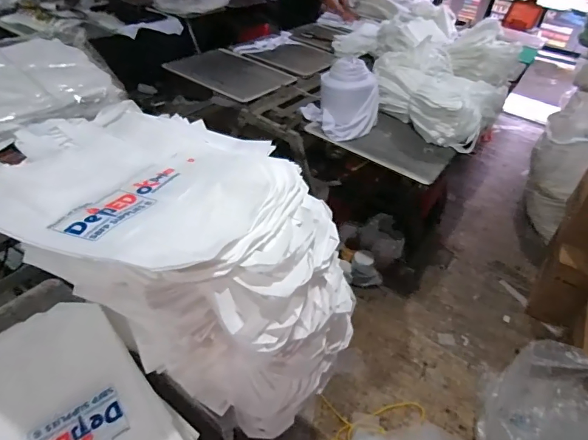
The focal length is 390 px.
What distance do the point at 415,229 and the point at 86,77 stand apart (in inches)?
65.91

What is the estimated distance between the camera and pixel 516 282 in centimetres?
212.2

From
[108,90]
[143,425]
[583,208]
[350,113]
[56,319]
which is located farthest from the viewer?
[583,208]

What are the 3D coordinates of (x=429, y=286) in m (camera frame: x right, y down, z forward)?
(0.729, 0.347, 2.084)

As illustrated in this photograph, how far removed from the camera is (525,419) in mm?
1507

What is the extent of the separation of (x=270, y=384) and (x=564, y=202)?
2.059 metres

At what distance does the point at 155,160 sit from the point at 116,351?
1.210 feet

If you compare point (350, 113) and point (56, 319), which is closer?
point (56, 319)

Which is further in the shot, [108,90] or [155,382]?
[108,90]

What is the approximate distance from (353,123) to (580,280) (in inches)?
47.62

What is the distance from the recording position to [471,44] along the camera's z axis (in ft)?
5.768

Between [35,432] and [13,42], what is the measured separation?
1.284m

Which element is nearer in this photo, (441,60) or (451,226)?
(441,60)

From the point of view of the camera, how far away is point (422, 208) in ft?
7.032

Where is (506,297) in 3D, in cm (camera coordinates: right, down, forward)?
(116.8, 41.7, 211.4)

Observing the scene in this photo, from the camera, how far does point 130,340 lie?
2.641 ft

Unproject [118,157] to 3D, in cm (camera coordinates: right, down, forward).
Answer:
(-34.7, -12.9, 80.6)

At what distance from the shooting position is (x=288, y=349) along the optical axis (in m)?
0.611

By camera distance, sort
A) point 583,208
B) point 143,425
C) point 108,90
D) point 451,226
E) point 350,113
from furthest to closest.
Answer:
point 451,226, point 583,208, point 350,113, point 108,90, point 143,425

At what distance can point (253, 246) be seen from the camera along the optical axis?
1.989 feet

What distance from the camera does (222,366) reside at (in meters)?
0.730

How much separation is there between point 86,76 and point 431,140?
1.297 meters

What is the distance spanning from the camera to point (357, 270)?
1.992 meters
